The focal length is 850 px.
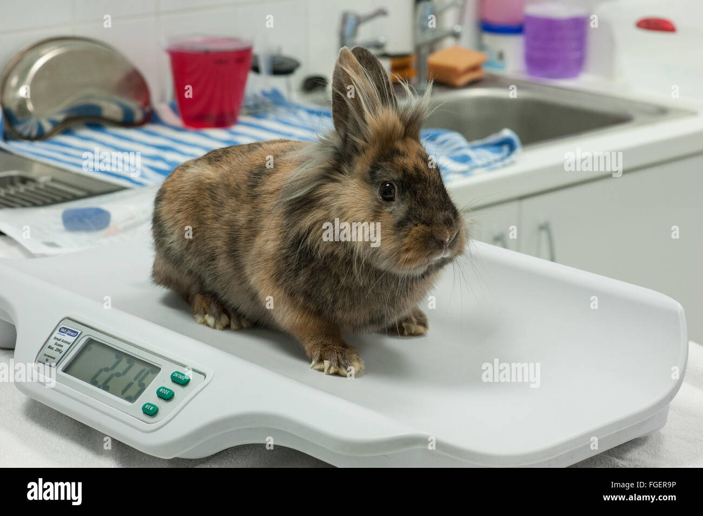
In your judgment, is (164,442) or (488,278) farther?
(488,278)

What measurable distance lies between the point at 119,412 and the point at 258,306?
0.68 feet

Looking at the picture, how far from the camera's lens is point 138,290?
3.30ft

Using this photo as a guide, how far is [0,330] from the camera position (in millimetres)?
1006

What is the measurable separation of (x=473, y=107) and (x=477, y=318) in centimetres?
140

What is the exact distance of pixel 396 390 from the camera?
0.81 meters

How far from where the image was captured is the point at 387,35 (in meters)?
2.34

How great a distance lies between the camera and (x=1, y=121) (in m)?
1.69

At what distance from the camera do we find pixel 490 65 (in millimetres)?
2438

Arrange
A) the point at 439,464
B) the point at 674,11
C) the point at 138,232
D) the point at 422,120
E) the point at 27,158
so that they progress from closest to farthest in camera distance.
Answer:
1. the point at 439,464
2. the point at 422,120
3. the point at 138,232
4. the point at 27,158
5. the point at 674,11

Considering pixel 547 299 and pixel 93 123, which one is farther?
pixel 93 123

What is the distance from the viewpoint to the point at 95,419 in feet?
2.59

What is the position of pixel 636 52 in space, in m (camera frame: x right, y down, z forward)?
(0.73, -0.53, 2.19)

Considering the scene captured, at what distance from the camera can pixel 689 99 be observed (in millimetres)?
2121

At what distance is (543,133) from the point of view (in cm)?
222

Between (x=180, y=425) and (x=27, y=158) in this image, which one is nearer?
(x=180, y=425)

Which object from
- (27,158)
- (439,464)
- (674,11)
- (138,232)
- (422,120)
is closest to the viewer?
(439,464)

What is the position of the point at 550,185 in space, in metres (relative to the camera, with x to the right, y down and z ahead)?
(0.40, -0.14, 1.70)

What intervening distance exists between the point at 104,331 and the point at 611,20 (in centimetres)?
180

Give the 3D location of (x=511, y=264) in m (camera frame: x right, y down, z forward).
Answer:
(0.18, 0.01, 0.96)

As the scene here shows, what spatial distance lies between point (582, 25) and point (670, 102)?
1.16 ft

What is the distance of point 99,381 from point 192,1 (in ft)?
4.49

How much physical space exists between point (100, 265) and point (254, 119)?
0.99 metres
